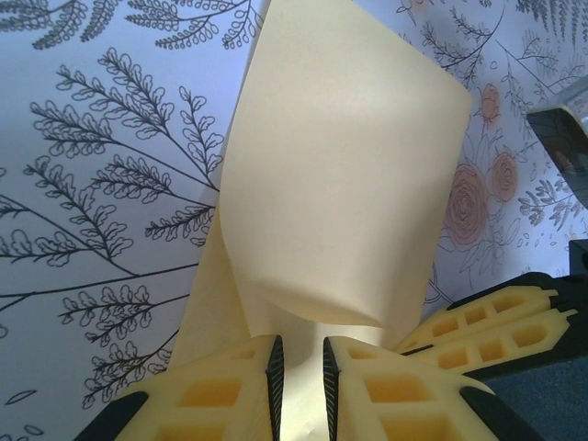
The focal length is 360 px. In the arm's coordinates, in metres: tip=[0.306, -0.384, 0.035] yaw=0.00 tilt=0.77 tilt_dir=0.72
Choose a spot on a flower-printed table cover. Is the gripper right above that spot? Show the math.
Flower-printed table cover: at (121, 89)
Spot straight below the gripper: (270, 336)
Gap right in the image: about -0.041 m
Gap up in the image: about 0.066 m
Image right, in the arm's axes = (cos(yaw), sin(yaw)) = (cos(0.00), sin(0.00)) = (1.000, 0.000)
Image up, in the arm's axes = (-sin(yaw), cos(yaw)) = (0.000, 1.000)
Move = gap right * image right + gap up * image up = -0.041 * (1.000, 0.000) + 0.066 * (0.000, 1.000) = (-0.041, 0.066) m
Goal = tip + move = (0.306, -0.384) + (-0.041, 0.066) = (0.265, -0.318) m
Length of the move = sqrt((-0.041)^2 + 0.066^2) = 0.078 m
Lined up (within 0.02 m)? 0.078 >= 0.02, so no
